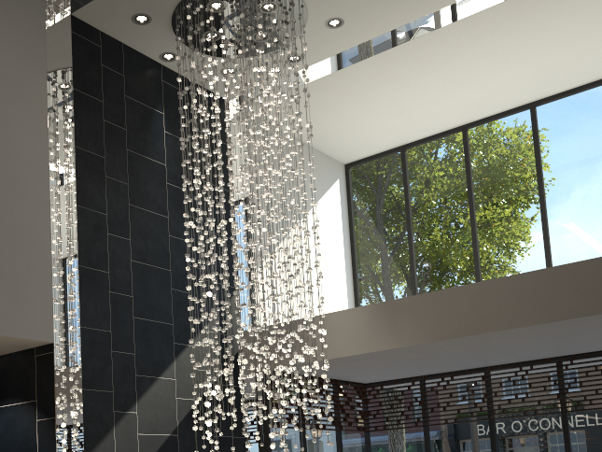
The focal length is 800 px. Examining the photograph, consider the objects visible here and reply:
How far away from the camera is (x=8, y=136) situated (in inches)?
271

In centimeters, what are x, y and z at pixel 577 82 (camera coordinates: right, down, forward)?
(318, -159, 1012)

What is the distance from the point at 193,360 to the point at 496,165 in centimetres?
523

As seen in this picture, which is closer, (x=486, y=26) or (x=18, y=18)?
(x=18, y=18)

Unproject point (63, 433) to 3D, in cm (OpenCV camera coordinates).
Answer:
(-201, 172, 649)

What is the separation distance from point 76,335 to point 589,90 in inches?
263

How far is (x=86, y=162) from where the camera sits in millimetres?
7572

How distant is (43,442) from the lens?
651 centimetres

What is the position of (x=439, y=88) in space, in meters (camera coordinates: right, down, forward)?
(1.58, -1.53, 9.94)

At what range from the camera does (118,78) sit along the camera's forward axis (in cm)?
823

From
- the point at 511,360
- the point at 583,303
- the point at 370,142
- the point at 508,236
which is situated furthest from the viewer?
the point at 370,142

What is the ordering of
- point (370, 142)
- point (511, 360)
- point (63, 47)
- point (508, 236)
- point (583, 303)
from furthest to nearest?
point (370, 142), point (508, 236), point (511, 360), point (63, 47), point (583, 303)

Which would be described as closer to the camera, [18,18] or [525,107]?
[18,18]

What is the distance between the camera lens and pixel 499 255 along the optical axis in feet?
33.6

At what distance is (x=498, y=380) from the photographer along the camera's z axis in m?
9.85

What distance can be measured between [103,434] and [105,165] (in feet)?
8.38

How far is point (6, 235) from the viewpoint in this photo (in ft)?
21.6

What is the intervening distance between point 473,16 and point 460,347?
10.7 feet

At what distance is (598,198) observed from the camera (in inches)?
384

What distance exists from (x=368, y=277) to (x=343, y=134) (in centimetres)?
191

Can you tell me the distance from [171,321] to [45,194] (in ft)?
5.87

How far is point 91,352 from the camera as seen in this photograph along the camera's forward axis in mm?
7009
